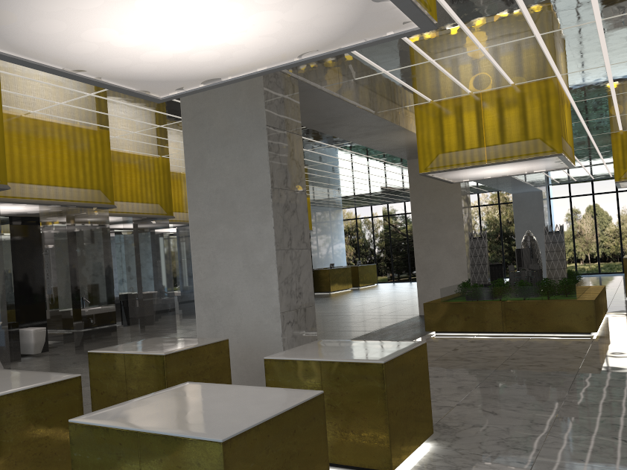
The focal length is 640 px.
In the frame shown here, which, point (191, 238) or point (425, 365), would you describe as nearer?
point (425, 365)

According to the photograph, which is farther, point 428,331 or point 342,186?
point 342,186

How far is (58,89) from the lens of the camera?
469 inches

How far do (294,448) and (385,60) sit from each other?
10013 millimetres

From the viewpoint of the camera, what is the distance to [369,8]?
5456 millimetres

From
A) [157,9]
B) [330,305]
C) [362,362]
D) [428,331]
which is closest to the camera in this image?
[157,9]

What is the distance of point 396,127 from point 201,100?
24.9 ft

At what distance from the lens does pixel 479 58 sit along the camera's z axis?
13973mm

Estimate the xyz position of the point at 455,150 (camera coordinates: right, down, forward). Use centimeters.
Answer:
(333, -205, 1723)

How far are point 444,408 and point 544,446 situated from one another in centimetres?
194

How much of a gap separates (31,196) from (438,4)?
8.81m

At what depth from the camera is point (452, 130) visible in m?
17.3

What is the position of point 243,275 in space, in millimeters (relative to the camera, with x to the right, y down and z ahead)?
(-1143, 673, 10558)

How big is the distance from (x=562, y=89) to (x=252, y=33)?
13.7 m

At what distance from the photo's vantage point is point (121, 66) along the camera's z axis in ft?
19.4

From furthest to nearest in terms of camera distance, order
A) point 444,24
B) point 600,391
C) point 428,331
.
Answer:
point 428,331 → point 444,24 → point 600,391

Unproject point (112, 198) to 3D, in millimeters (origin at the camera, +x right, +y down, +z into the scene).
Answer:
(-5110, -975, 15856)

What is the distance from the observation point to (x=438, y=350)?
49.3 ft

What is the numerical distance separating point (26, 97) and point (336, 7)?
29.8 feet

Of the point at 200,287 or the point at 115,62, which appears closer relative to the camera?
the point at 115,62

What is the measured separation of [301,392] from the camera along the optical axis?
199 inches

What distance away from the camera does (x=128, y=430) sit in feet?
13.1

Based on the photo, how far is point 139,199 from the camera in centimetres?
1939
